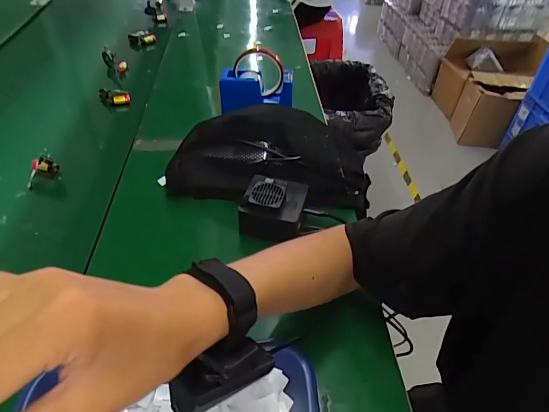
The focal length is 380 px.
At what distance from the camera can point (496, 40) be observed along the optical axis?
2230 millimetres

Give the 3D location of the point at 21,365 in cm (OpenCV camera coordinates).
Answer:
(-9.4, 6.0, 14.3)

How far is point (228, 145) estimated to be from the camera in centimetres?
55.0

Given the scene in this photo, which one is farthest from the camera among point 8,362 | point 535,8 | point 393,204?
point 535,8

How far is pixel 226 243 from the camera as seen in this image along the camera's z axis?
62.7cm

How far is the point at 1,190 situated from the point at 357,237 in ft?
1.68

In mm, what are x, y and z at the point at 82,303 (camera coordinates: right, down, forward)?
(-80, 41, 162)

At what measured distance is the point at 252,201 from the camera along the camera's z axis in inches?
18.42

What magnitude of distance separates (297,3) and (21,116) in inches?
50.92

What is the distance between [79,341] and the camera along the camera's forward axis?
15.6 centimetres

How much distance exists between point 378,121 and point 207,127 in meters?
0.72

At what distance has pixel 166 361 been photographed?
0.645 ft

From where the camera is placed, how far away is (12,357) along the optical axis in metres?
0.14

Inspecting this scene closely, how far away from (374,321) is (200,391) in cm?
21.3

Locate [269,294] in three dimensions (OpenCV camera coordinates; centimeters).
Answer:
(-0.4, 7.1, 30.6)

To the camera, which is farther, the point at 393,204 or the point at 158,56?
the point at 393,204

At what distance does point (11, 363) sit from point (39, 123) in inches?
55.36

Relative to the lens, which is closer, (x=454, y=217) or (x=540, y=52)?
(x=454, y=217)

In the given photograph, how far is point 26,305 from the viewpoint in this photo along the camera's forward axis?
16.1 centimetres

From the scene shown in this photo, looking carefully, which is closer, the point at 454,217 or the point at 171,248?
the point at 454,217

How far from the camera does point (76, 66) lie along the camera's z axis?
1239 millimetres

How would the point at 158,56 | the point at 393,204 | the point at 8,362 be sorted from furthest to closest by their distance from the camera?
the point at 393,204 > the point at 158,56 > the point at 8,362

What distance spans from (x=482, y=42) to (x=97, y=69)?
2133mm
